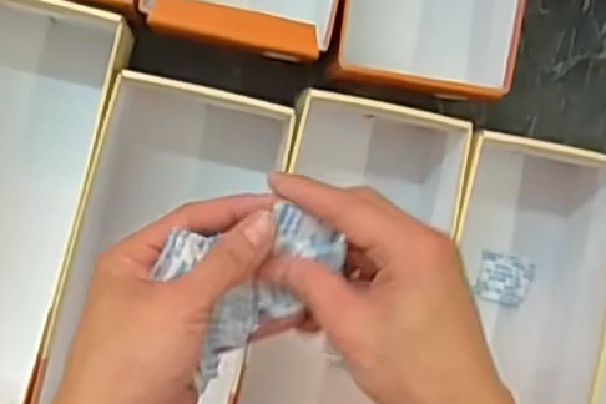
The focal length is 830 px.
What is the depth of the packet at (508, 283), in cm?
66.6
